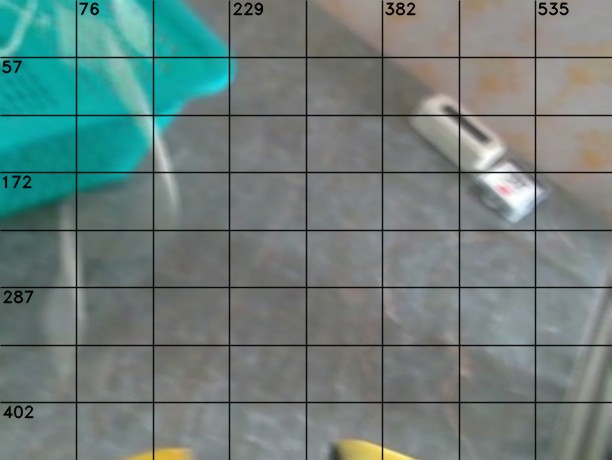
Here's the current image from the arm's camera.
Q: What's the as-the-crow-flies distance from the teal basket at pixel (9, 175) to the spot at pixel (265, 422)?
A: around 19.0cm
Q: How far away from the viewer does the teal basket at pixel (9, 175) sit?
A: around 27.8cm
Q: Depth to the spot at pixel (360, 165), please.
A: around 51.5cm
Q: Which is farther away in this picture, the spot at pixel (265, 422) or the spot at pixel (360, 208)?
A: the spot at pixel (360, 208)
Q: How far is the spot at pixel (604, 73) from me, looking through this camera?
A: around 63.5cm
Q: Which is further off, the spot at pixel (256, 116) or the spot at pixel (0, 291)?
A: the spot at pixel (256, 116)
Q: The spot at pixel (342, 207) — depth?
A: around 46.4cm
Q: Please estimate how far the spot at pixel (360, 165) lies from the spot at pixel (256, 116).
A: around 10.1cm
